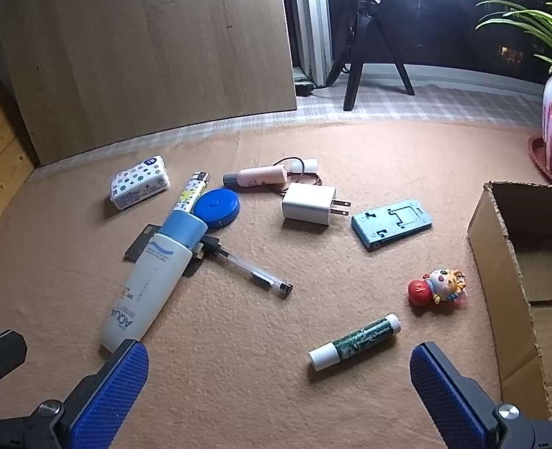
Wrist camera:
Straight-line distance, the empty box at (494, 266) to the spot at pixel (509, 317)? Reply in plain English. -> A string stretched from the empty box at (494, 266) to the spot at pixel (509, 317) would measure 47 mm.
Which sits further from the lens, the empty box at (494, 266) or the spot at pixel (515, 239)? Reply in plain English. -> Comparing the spot at pixel (515, 239) with the empty box at (494, 266), the object at greater depth is the spot at pixel (515, 239).
What's the depth of the spot at pixel (153, 98) in this frame? Reply in plain English. -> The spot at pixel (153, 98) lies at roughly 471 mm from the camera.
